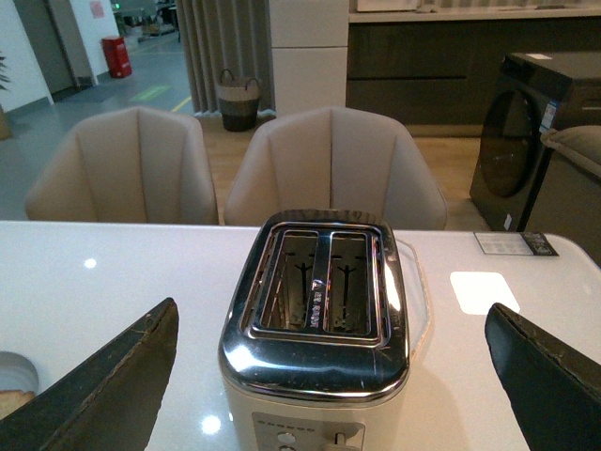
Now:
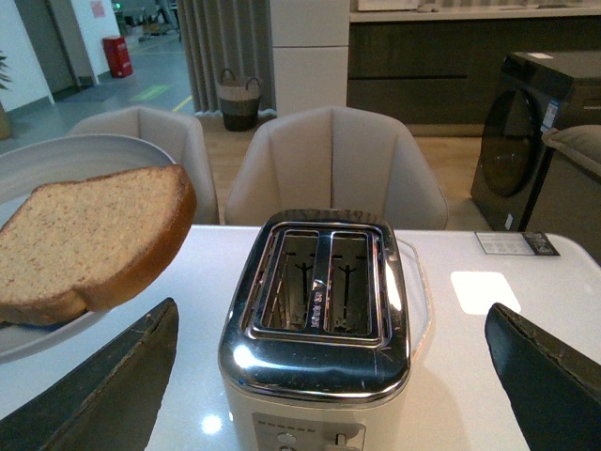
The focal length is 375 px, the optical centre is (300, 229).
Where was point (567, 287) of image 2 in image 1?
[566, 287]
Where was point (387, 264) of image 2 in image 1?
[386, 264]
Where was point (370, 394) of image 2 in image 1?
[369, 393]
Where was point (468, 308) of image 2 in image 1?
[467, 308]
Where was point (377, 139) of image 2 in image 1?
[376, 139]
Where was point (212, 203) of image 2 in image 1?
[212, 203]
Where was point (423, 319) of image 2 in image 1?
[423, 319]
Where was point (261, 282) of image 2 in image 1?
[261, 282]
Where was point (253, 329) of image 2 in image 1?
[252, 329]
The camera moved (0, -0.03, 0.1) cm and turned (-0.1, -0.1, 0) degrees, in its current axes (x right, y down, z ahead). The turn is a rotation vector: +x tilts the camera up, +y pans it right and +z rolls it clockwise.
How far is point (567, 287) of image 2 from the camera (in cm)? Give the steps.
Same point in image 1: (566, 287)
Lens distortion: small
Without the rotation = (566, 287) rotated by (0.1, 0.1, 0) degrees = (567, 286)
Disparity in y = 286 - 287 = -1 px, too small to triangulate
Depth ≈ 61.5 cm
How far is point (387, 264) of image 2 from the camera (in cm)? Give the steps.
Same point in image 1: (386, 264)
Lens distortion: small
Without the rotation = (386, 264) rotated by (0.1, 0.1, 0) degrees = (387, 263)
Disparity in y = 263 - 264 = -1 px, too small to triangulate
Depth ≈ 36.2 cm
